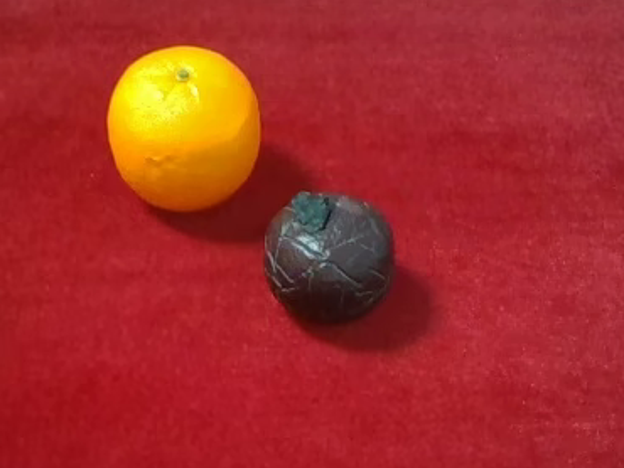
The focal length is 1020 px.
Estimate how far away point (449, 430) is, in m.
0.44
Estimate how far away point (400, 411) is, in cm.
44.2
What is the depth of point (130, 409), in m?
0.44
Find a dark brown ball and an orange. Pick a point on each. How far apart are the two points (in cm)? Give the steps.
Dark brown ball: pixel (329, 261), depth ≈ 43.5 cm
Orange: pixel (184, 118), depth ≈ 46.2 cm
Difference in the image plane ≈ 9.1 cm
Depth difference = 46.2 - 43.5 = 2.7 cm
Total distance = sqrt(difference in the image plane^2 + depth difference^2) = sqrt(9.1^2 + 2.7^2) = 9.5 cm
